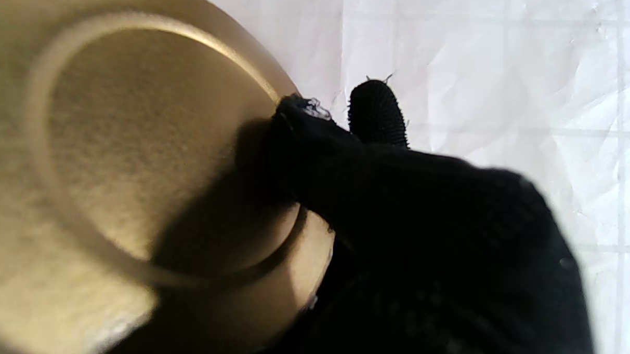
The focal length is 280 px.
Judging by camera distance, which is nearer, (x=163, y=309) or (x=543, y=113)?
(x=163, y=309)

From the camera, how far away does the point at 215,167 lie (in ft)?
0.268

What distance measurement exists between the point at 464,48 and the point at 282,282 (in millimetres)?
322

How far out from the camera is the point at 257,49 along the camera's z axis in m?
0.098

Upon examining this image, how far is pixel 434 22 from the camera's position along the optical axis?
305mm

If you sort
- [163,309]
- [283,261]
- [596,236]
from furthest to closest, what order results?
[596,236]
[283,261]
[163,309]

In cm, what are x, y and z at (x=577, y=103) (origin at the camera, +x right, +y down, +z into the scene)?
(26.6, -7.5, 27.3)

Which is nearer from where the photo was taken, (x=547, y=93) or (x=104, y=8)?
(x=104, y=8)

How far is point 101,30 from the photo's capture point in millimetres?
66

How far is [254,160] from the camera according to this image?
91 mm

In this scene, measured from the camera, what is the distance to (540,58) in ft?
0.931

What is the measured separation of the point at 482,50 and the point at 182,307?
1.152 ft

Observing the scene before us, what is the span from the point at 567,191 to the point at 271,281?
32.1cm

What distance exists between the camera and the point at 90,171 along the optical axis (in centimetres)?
6.0

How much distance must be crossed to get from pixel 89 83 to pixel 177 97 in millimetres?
19

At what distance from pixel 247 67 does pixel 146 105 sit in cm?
3.6

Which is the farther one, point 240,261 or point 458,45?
point 458,45

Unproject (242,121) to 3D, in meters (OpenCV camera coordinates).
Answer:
(-0.023, -0.018, 0.091)

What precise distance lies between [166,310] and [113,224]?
0.022 metres

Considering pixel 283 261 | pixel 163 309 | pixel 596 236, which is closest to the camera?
pixel 163 309

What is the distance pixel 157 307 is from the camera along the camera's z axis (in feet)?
0.204

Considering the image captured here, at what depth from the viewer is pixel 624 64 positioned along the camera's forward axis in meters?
0.272

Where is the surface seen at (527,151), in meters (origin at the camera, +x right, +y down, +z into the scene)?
(0.215, -0.026, 0.276)
